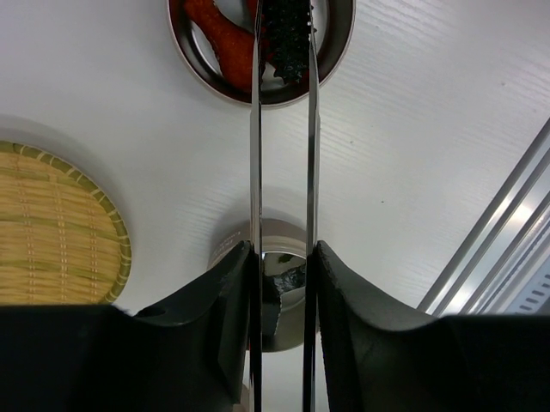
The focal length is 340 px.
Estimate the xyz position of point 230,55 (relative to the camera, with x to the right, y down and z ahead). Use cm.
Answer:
(-3.2, -9.8, 21.7)

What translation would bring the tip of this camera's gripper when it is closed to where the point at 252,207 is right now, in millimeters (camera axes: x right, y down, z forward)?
(-25, -18, 149)

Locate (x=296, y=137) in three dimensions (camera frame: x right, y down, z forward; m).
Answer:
(0.015, -0.057, 0.279)

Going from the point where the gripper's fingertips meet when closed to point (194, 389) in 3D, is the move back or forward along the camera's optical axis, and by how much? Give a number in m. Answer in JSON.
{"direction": "back", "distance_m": 0.087}

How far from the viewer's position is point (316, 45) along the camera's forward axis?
243 mm

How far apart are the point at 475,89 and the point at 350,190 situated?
0.434ft

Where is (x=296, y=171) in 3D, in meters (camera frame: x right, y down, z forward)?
(0.014, -0.031, 0.292)

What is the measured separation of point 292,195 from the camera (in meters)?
0.30

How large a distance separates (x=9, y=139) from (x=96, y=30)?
111 millimetres

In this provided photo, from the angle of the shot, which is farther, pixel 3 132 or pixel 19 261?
pixel 19 261

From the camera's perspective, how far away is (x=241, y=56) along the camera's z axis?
0.708ft

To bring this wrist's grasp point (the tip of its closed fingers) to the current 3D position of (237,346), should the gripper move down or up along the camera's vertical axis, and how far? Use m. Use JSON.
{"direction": "down", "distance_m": 0.021}

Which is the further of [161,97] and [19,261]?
[19,261]

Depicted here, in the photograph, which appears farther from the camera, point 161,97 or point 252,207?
point 252,207

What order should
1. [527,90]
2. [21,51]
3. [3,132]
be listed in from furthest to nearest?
[527,90]
[3,132]
[21,51]

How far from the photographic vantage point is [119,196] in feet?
0.94

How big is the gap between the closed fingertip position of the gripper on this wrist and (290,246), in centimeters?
11.7

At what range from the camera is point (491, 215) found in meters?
0.33

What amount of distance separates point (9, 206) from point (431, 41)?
363 mm

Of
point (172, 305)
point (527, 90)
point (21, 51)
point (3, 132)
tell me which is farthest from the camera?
point (527, 90)

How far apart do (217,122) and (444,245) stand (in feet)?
0.83

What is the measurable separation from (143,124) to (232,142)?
2.80 inches

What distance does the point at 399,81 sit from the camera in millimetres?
268

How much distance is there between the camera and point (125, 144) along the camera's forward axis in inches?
10.57

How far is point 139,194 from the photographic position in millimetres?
287

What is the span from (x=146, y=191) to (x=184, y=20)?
140 millimetres

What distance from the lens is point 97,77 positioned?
0.25 metres
